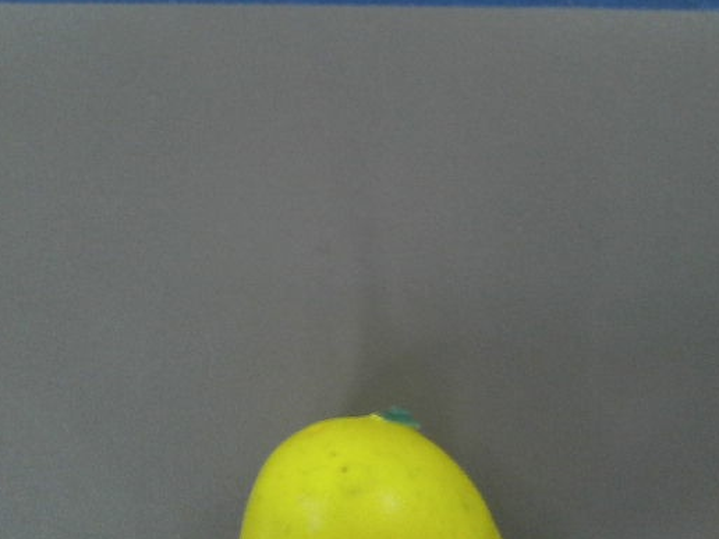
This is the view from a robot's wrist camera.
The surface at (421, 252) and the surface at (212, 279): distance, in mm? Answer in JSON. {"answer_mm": 58}
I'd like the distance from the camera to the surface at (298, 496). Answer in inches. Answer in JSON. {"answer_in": 5.1}
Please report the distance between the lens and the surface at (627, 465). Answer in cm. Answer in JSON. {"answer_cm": 17.5}
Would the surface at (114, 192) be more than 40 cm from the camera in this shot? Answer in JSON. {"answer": false}
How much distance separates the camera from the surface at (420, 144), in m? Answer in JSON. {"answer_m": 0.177}
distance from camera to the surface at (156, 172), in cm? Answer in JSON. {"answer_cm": 17.8}
